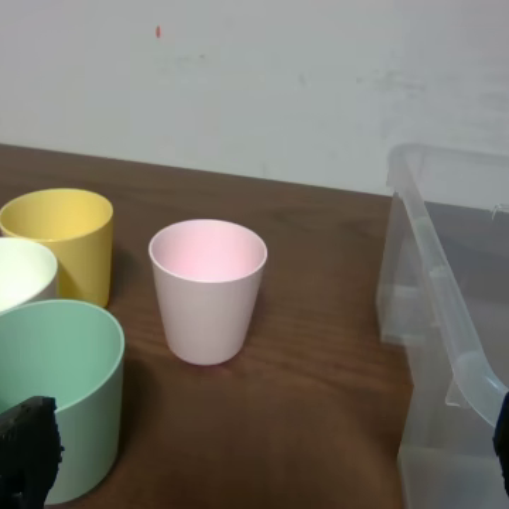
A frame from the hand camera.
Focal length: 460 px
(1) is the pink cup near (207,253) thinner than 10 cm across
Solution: Yes
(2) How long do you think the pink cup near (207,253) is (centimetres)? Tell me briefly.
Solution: Looks like 10.1 cm.
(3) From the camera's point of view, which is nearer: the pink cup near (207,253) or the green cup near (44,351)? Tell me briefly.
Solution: Should be the green cup.
